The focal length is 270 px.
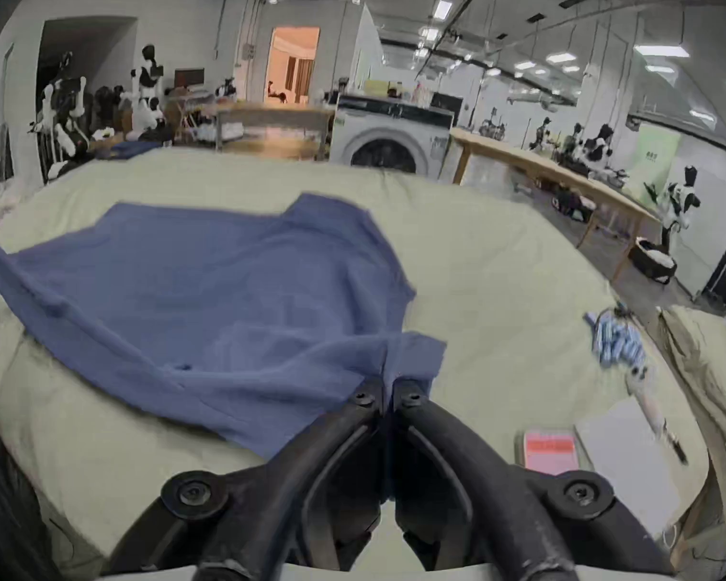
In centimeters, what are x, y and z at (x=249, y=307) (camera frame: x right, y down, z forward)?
(-14.2, 2.3, 32.4)

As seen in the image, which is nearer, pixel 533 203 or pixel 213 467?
pixel 213 467

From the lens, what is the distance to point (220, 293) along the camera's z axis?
1.099 ft

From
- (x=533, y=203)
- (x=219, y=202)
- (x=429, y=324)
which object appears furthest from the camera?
(x=533, y=203)

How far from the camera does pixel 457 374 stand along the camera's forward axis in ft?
0.99

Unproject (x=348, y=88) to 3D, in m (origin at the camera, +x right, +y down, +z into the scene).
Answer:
(-0.185, -2.030, 2.250)

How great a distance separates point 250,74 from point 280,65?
34.50 inches

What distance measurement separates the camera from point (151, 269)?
344 millimetres

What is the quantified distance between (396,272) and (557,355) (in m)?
0.28

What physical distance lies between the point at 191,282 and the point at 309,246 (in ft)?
0.63

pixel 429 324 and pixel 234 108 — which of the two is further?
pixel 234 108

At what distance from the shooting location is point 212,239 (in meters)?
0.42

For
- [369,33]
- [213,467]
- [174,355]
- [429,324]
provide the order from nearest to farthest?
[213,467] → [174,355] → [429,324] → [369,33]

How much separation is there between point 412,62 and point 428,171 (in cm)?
723.0

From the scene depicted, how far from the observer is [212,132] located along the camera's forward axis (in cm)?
299.8

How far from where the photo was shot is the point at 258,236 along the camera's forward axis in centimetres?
44.2

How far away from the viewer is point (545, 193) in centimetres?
392.0

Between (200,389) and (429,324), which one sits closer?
(200,389)

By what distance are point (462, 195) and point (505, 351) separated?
673 mm

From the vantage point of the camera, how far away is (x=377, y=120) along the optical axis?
1.15m

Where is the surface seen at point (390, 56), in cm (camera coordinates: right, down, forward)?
(63.0, -645.7, 565.9)

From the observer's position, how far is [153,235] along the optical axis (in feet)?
1.33

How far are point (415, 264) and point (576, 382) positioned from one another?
1.072 feet
